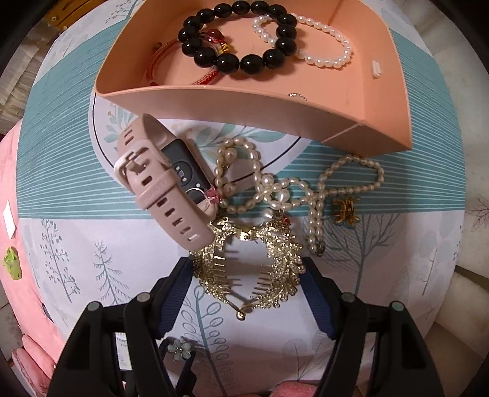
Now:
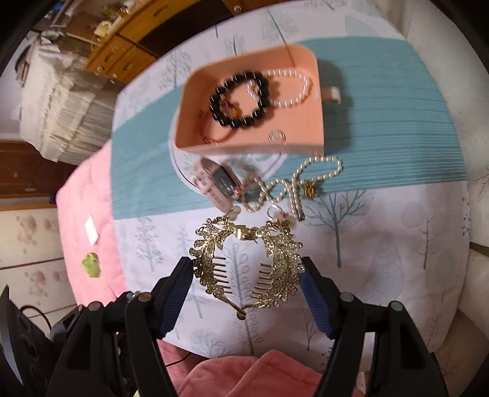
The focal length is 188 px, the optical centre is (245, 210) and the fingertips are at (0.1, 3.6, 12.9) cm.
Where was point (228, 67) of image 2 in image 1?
out of view
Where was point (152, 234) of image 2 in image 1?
[60, 250]
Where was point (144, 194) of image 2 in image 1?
[47, 183]
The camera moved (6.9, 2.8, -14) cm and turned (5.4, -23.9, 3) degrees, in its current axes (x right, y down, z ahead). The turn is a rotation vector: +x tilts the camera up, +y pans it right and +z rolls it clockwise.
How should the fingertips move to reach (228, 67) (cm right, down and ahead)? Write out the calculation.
Match in image 1: out of view, so can't triangulate
Depth: about 20.1 cm
Right of the camera: about -2.3 cm
Down from the camera: about -19.5 cm
Offset = (right, down, depth) - fingertips = (-2.3, -19.5, 20.1) - (0.1, 3.6, 12.9) = (-2.4, -23.1, 7.2) cm
Between the fingers? no
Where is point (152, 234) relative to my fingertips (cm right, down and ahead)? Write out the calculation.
Match in image 1: (60, 250)
Lens distortion: too large to triangulate
Depth: about 30.8 cm
Right of the camera: about -16.9 cm
Down from the camera: about 4.5 cm
Offset = (right, down, depth) - fingertips = (-16.9, 4.5, 30.8) - (0.1, 3.6, 12.9) = (-17.0, 0.9, 17.9) cm
Between the fingers? no
